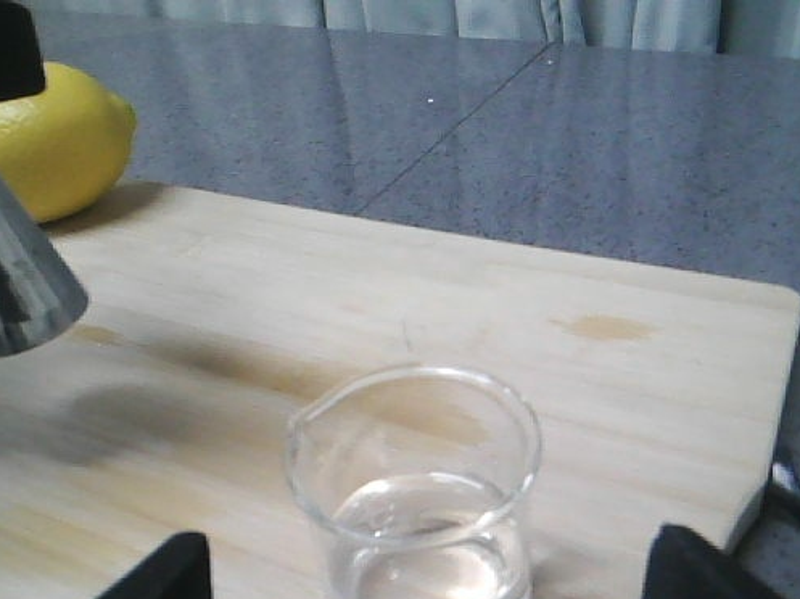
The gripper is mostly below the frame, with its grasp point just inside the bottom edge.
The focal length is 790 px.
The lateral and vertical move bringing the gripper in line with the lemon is sixteen centimetres left and four centimetres up.
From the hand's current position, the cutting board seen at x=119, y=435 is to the left.
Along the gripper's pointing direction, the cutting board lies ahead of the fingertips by thirteen centimetres.
